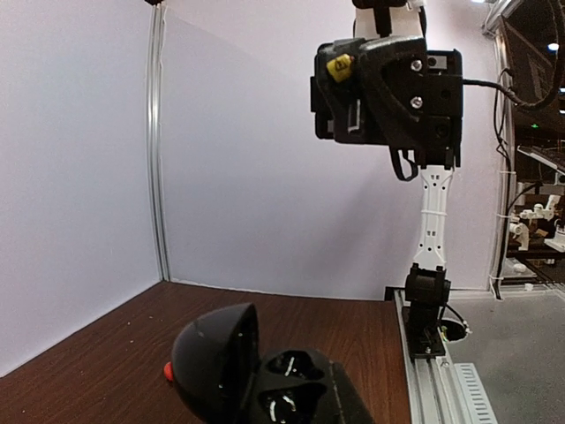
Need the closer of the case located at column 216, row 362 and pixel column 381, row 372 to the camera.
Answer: The case located at column 216, row 362
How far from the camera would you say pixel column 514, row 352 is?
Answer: 16.7 inches
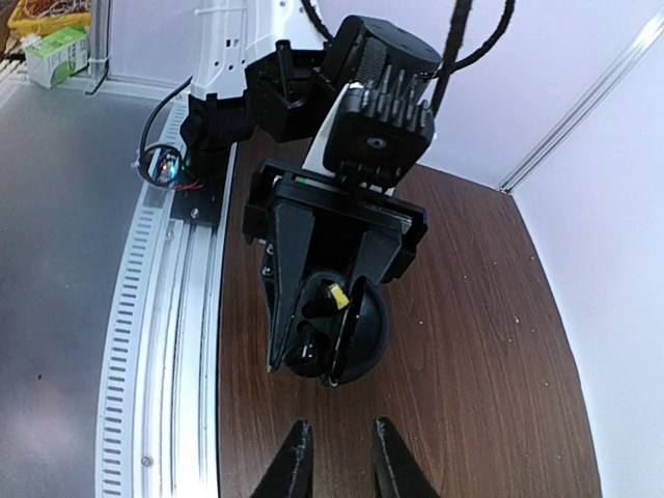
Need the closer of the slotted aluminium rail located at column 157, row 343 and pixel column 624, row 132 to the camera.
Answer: The slotted aluminium rail located at column 157, row 343
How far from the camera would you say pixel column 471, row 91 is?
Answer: 25.9 inches
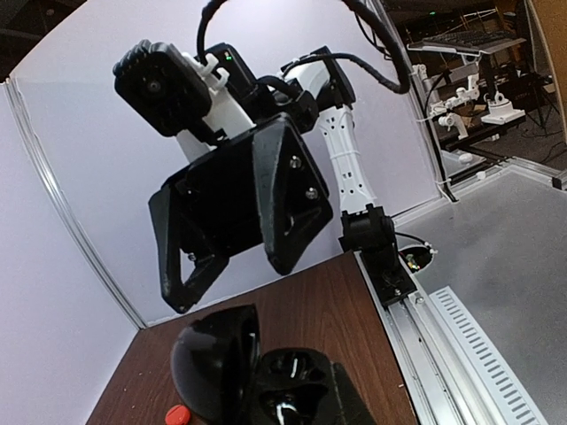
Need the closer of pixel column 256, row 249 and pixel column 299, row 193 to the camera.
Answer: Pixel column 299, row 193
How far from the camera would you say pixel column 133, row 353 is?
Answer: 27.8 inches
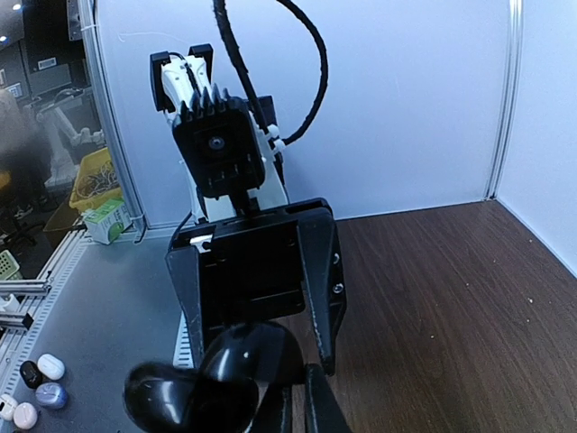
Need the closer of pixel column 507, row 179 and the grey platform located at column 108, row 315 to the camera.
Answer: The grey platform located at column 108, row 315
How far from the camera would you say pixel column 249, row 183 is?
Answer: 5.9 inches
